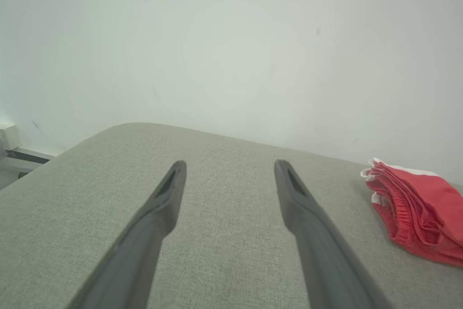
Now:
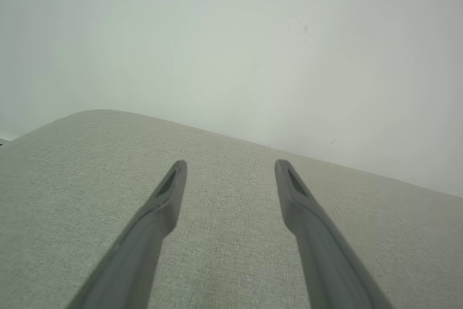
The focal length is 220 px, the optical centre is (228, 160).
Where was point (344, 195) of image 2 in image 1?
[364, 191]
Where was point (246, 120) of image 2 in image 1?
[265, 124]
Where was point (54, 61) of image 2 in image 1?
[88, 81]
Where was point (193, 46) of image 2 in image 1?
[211, 58]
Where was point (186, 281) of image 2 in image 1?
[219, 269]
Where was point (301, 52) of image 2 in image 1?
[315, 55]
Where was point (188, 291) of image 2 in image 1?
[222, 277]
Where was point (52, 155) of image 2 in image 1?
[97, 165]
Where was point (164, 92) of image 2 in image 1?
[186, 103]
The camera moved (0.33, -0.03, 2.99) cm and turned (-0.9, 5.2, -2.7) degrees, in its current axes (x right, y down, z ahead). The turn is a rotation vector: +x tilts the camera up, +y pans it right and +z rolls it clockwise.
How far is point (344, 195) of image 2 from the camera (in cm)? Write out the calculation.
Same point in image 1: (364, 191)
Lens distortion: small
Without the rotation = (364, 191) rotated by (0.9, -5.2, 2.7) degrees = (336, 192)
Parallax in x = 336 − 344 = -8 px, too small to triangulate
Depth ≈ 35.6 cm
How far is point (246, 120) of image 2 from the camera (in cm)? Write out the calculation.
Same point in image 1: (265, 124)
Lens distortion: small
Without the rotation = (265, 124) rotated by (0.9, -5.2, 2.7) degrees = (247, 122)
Parallax in y = 122 − 120 = 2 px, too small to triangulate
Depth ≈ 62.2 cm
